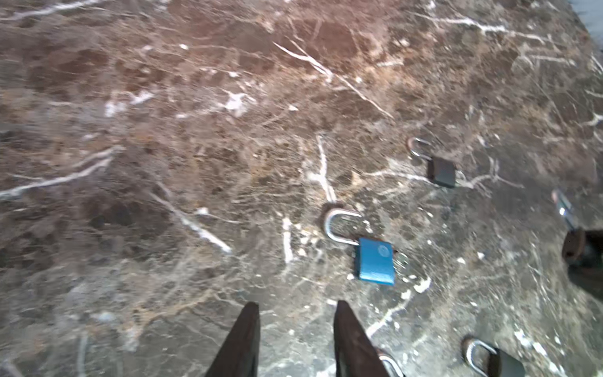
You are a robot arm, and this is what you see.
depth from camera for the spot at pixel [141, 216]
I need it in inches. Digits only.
9.0
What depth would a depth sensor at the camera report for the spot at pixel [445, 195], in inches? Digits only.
12.7
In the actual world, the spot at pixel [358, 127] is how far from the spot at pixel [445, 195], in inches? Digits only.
5.0
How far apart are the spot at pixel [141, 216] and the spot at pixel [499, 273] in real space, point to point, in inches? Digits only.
14.8
